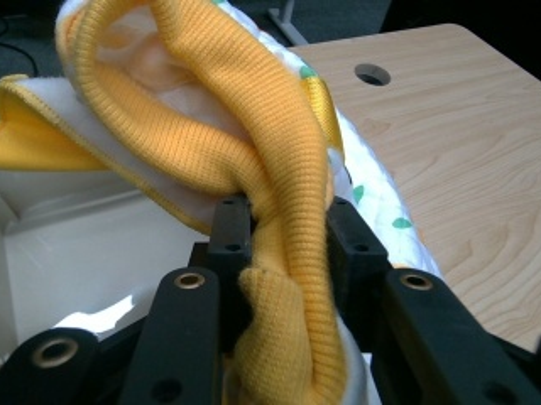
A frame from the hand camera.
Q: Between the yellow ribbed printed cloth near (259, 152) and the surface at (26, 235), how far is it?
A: 25.3 centimeters
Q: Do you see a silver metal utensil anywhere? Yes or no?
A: no
